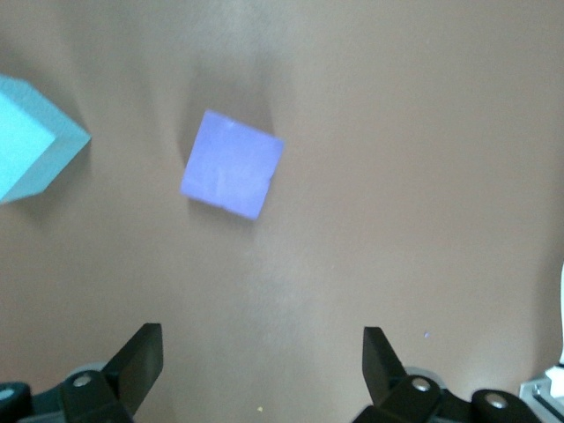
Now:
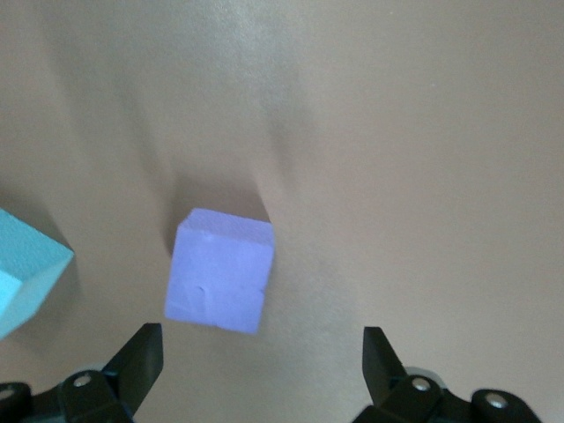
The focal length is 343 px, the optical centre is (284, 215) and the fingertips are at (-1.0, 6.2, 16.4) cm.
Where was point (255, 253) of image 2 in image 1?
[267, 145]
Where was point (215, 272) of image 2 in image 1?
[230, 157]
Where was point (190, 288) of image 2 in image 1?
[207, 168]
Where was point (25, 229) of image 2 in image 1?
[48, 103]
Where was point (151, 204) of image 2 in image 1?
[168, 101]
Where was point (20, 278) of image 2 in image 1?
[53, 134]
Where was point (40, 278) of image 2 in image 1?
[63, 148]
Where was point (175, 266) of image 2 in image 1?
[198, 145]
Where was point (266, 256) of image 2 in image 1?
[277, 149]
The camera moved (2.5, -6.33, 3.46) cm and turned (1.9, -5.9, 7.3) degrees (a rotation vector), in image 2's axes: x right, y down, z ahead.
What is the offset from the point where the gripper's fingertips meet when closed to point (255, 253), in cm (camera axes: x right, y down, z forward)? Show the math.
Same point in image 1: (267, 145)
Lens distortion: small
Corrected for the turn = (267, 145) rotated by (-1.9, 5.9, -7.3) degrees = (294, 157)
Parallax in y = 157 − 253 = -96 px
Pixels from centre = 157 − 215 = -58 px
Depth = (focal length × move down − pixels from centre × move ahead) ÷ parallax = (343 × (-6.33) − (-58) × 3.46) ÷ (-96) = (-2171.19 − (-200.68)) ÷ (-96) = -1970.51 ÷ (-96) = 20.5 cm
Right of the camera = (x − centre x) × depth ÷ focal length = (255 − 284) × 20.5 ÷ 343 = -1.7 cm
Down from the camera = (y − centre y) × depth ÷ focal length = (253 − 215) × 20.5 ÷ 343 = 2.3 cm
From the fingertips = (right, down, depth) − fingertips = (-1.7, 2.3, 20.5) − (-1.0, 6.2, 16.4) = (-0.7, -3.9, 4.1) cm
Would closing now pinch that exact spot? no
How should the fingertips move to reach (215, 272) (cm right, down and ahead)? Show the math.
Same point in image 1: (230, 157)
Lens distortion: small
Corrected for the turn = (230, 157) rotated by (-1.9, 5.9, -7.3) degrees = (260, 174)
Parallax in y = 174 − 272 = -98 px
Pixels from centre = 174 − 215 = -41 px
Depth = (focal length × move down − pixels from centre × move ahead) ÷ parallax = (343 × (-6.33) − (-41) × 3.46) ÷ (-98) = (-2171.19 − (-141.86)) ÷ (-98) = -2029.33 ÷ (-98) = 20.7 cm
Right of the camera = (x − centre x) × depth ÷ focal length = (215 − 284) × 20.7 ÷ 343 = -4.2 cm
Down from the camera = (y − centre y) × depth ÷ focal length = (272 − 215) × 20.7 ÷ 343 = 3.4 cm
From the fingertips = (right, down, depth) − fingertips = (-4.2, 3.4, 20.7) − (-1.0, 6.2, 16.4) = (-3.2, -2.8, 4.3) cm
Would closing now pinch that exact spot? no
